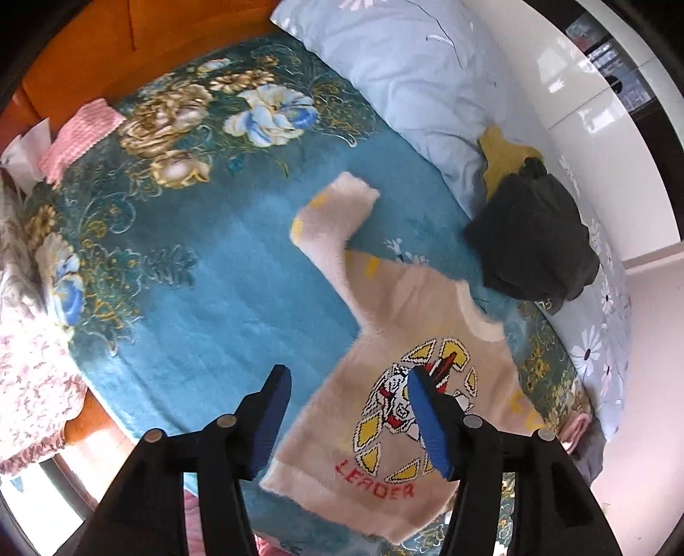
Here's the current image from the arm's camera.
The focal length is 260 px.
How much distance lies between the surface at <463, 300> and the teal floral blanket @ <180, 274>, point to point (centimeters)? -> 46.7cm
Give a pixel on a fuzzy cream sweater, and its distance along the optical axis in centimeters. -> <385, 411>, 36.2cm
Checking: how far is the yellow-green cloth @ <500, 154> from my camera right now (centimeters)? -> 46.4cm
